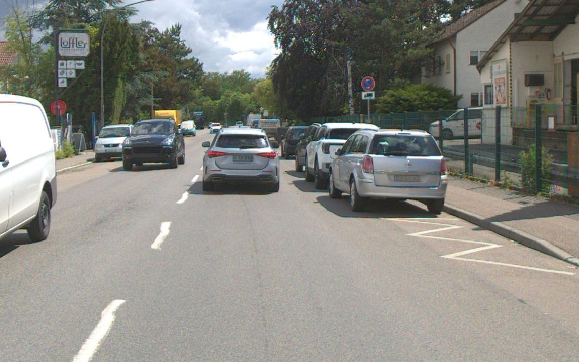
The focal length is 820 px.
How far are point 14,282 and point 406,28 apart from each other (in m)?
57.1

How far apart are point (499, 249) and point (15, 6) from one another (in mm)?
56846

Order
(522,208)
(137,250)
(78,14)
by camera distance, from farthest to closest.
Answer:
(78,14) > (522,208) > (137,250)

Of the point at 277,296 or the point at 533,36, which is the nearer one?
the point at 277,296

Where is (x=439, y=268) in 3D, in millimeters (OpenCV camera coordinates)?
(1660, 915, 9193)

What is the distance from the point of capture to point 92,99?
180 feet

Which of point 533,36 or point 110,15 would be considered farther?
point 110,15

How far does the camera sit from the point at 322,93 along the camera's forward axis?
65654 millimetres

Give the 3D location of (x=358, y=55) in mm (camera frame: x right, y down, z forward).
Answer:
(5278, -9186, 62670)

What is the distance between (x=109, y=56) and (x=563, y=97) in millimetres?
30527

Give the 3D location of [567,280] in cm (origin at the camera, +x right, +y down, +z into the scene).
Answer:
(289, 98, 869)

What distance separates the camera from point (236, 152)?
17996 mm

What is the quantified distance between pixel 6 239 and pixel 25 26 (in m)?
56.2

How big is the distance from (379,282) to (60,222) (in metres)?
5.49

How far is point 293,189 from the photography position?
20.0m

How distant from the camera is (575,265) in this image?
31.8 feet

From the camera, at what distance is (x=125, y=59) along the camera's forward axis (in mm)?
54343

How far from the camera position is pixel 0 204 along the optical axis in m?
8.79

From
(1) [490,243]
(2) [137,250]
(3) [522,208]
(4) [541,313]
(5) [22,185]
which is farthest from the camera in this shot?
(3) [522,208]

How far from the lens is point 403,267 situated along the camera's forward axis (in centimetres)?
922

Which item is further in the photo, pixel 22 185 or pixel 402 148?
pixel 402 148

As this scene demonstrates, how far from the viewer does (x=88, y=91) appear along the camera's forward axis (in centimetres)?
5539

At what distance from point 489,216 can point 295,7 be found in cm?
5522
